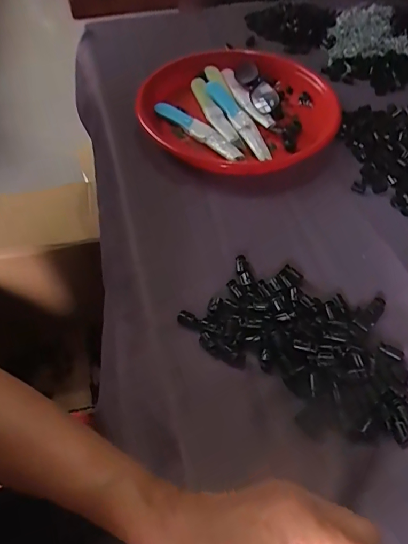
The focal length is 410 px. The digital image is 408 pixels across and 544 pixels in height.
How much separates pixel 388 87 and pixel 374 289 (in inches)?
14.58

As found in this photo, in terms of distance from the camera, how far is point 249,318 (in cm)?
36.1

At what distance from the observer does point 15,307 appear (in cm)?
86.1

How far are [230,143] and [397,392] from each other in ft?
1.089

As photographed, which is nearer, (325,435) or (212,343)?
(325,435)

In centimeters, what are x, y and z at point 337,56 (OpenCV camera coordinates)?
(21.0, -33.8, 64.7)

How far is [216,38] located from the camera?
104.2cm

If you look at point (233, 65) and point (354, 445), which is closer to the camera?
point (354, 445)

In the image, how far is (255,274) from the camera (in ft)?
1.297

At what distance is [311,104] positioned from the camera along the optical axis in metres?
0.569

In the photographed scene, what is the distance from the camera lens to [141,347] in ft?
1.183

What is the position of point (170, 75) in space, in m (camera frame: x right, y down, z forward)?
(-0.046, -0.270, 0.566)

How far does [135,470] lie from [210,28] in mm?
1042

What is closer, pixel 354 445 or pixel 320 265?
pixel 354 445

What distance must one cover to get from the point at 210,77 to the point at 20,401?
507mm

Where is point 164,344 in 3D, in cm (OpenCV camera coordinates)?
(-3.3, 6.2, 35.1)

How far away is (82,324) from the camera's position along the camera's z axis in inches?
38.96

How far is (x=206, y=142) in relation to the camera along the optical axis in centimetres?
50.7

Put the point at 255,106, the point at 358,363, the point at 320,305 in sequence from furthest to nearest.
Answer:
the point at 255,106 > the point at 320,305 > the point at 358,363

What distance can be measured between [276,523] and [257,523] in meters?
0.011

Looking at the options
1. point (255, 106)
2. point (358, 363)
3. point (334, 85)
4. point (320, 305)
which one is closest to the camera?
point (358, 363)

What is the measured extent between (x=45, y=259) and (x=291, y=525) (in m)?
0.631

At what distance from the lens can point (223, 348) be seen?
0.349 metres
